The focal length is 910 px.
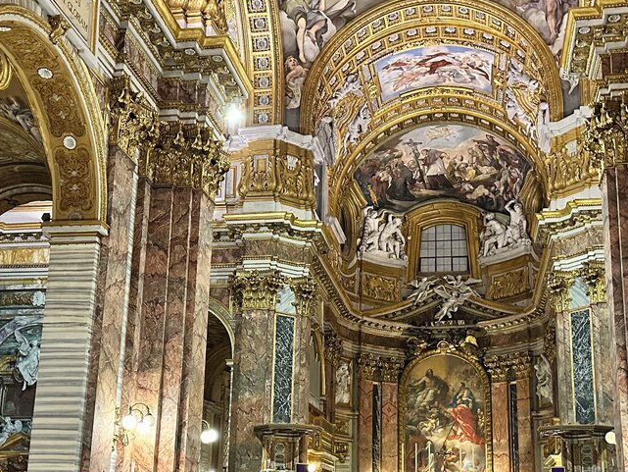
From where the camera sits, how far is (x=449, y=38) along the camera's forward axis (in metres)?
29.4

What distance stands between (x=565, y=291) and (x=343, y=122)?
9812 mm

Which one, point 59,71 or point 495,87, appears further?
point 495,87

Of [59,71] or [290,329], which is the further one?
[290,329]

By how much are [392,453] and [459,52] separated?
15.2m

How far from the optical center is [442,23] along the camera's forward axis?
28711mm

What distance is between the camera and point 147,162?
16.2 m

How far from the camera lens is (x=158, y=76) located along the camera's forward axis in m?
17.0

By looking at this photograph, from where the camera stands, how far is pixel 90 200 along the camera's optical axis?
1440 centimetres

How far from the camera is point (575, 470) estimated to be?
76.4ft

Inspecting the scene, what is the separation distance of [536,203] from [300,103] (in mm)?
10954

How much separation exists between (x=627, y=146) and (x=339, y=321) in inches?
744

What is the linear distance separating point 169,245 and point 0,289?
1230 cm

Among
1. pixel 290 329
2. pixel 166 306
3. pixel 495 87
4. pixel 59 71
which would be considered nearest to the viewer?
pixel 59 71

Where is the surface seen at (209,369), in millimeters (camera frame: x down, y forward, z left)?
(4998, 34135, 3924)

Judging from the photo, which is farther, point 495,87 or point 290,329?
point 495,87

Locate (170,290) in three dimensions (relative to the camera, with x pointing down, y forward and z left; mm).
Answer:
(975, 16192, 2528)

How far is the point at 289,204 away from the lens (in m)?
26.2

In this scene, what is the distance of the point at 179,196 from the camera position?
16.8 m

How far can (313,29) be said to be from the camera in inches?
1084

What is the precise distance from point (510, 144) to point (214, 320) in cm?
1295

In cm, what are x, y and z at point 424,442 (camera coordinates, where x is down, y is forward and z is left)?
(798, 3504, -429)

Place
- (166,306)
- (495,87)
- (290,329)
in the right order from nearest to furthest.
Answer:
1. (166,306)
2. (290,329)
3. (495,87)
